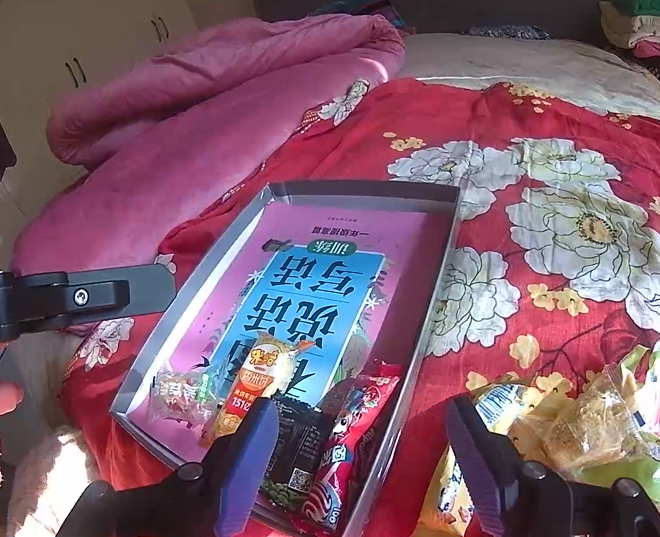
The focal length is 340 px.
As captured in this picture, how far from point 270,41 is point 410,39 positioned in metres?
1.020

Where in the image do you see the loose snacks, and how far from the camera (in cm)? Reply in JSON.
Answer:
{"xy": [587, 437], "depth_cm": 12.2}

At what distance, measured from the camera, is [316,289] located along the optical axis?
0.293 metres

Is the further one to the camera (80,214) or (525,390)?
(80,214)

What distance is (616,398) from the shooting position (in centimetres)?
12.7

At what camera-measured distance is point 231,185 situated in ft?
1.587

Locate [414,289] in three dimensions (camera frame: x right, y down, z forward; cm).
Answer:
(6.6, 1.6, 26.3)

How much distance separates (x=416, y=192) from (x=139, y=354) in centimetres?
29.7

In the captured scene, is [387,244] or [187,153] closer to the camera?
[387,244]

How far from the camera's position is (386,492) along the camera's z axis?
0.547ft

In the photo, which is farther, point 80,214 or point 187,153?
point 187,153

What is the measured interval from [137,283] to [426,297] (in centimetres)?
20.3

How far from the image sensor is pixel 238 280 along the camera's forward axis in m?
0.334

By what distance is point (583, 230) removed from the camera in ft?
0.813

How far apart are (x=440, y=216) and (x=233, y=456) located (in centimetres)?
28.1

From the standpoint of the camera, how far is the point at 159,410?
0.226 metres

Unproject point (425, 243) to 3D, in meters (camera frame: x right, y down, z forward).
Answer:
(0.083, -0.023, 0.292)

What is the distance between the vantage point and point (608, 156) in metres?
0.323

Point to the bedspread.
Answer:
(648, 158)
